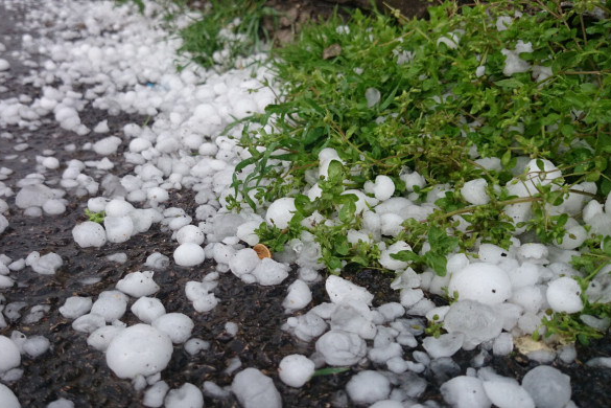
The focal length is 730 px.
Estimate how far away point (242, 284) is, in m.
0.322
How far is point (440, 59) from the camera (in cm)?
36.9
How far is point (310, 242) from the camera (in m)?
0.332
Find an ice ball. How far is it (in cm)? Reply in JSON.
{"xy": [139, 352], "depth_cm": 26.9}
